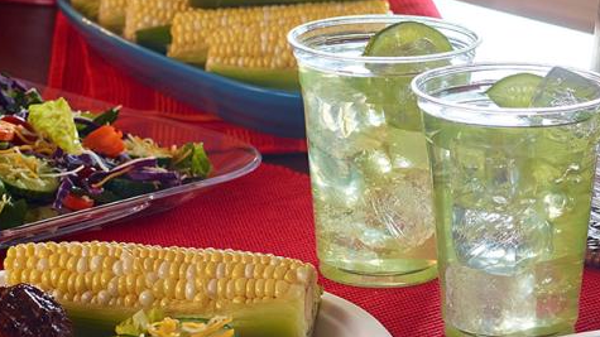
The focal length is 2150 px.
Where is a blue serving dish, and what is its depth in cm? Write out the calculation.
Pixel: (193, 82)
Edges: (57, 1), (302, 130)
Size in pixels = √((302 - 57)² + (130 - 1)²) = 277 px
Actual size ≈ 17.2 cm
Distance from the camera = focal length · actual size / size in pixels = 2150 · 17.2 / 277 = 133.5 cm
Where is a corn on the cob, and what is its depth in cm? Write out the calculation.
Pixel: (173, 287)
Edges: (4, 266), (317, 304)
Size in pixels = √((317 - 4)² + (304 - 266)²) = 315 px
Actual size ≈ 14.4 cm
Distance from the camera = focal length · actual size / size in pixels = 2150 · 14.4 / 315 = 98.3 cm
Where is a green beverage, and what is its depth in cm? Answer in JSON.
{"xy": [510, 196], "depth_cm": 94.3}
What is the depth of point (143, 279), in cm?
98.6
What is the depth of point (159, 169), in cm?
119.0
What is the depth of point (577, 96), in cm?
95.2
